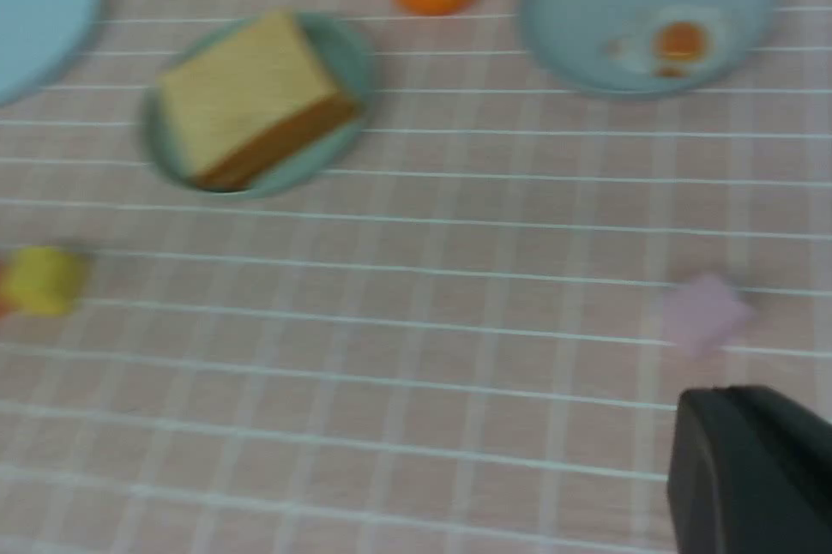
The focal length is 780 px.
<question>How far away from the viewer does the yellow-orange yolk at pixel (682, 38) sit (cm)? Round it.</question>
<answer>about 57 centimetres</answer>
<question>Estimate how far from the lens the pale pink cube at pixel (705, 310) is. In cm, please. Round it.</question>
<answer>about 43 centimetres</answer>
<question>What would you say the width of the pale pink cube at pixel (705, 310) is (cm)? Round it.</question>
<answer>about 5 centimetres</answer>
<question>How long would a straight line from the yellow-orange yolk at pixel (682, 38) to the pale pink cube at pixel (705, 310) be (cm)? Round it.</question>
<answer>about 24 centimetres</answer>
